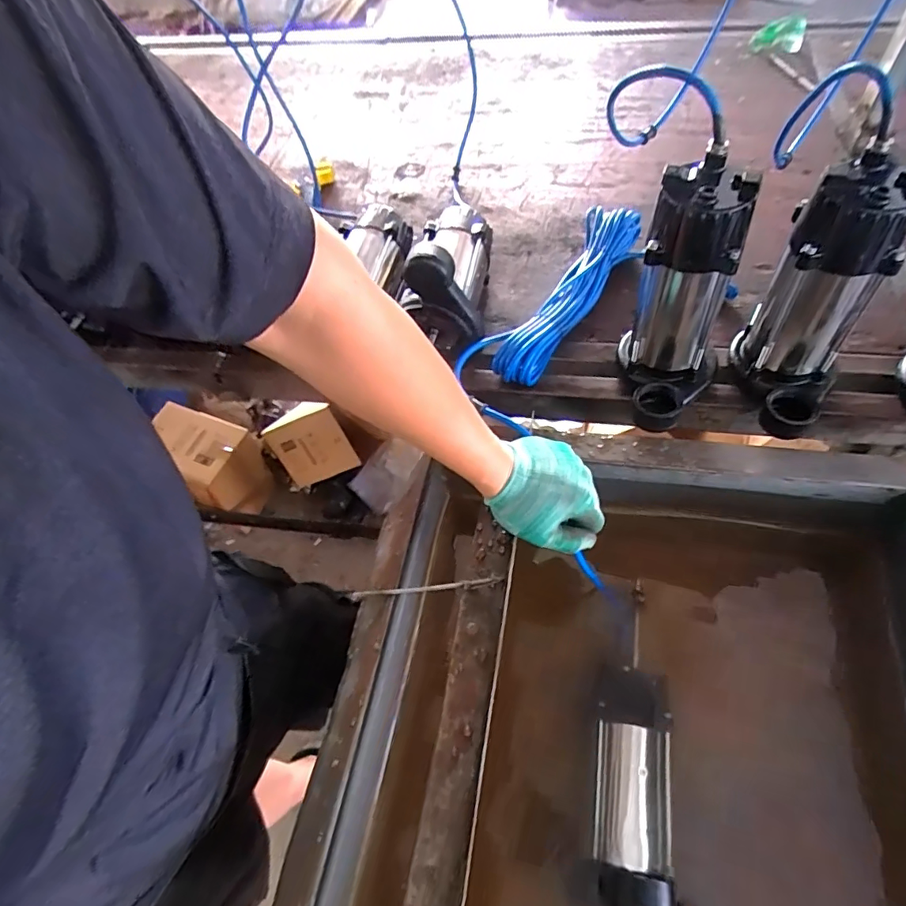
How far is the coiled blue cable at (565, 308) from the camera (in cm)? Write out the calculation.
Endpoints: (629, 208), (511, 384)
Real size ~ 29.7 cm
Size in the image = sqrt((629 - 511)**2 + (384 - 208)**2) = 212 px
Focal length ~ 510 px
Distance from the camera = focal length * real size / size in the image = 510 * 29.7 / 212 = 71.4 cm
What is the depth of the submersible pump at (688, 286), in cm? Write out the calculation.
Endpoints: (717, 145), (647, 431)
Real size ~ 31.4 cm
Size in the image = sqrt((717 - 647)**2 + (431 - 145)**2) = 294 px
Distance from the camera = focal length * real size / size in the image = 510 * 31.4 / 294 = 54.5 cm
